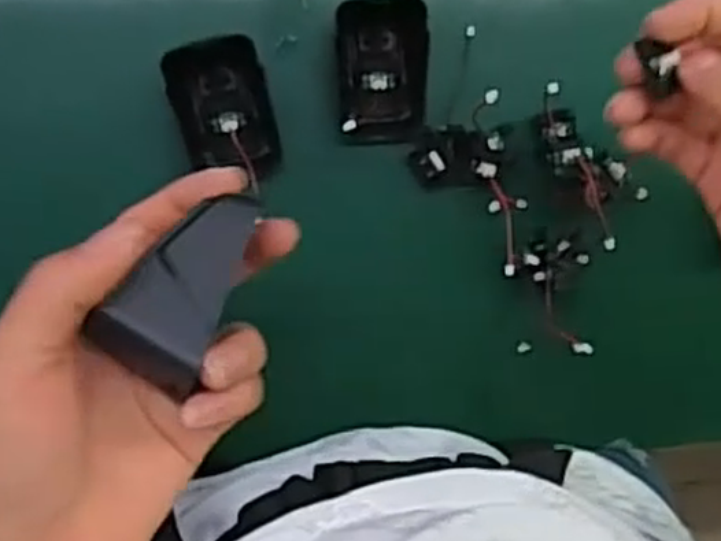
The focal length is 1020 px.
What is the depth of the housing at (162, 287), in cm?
33.4
